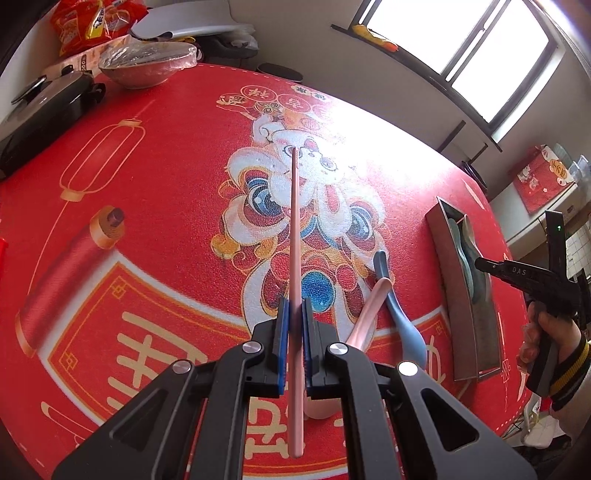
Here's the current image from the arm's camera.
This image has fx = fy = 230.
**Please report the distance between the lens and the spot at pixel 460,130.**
110.4 centimetres.

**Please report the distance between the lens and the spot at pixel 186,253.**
17.6 centimetres.

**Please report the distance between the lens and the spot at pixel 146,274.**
15.4 centimetres.

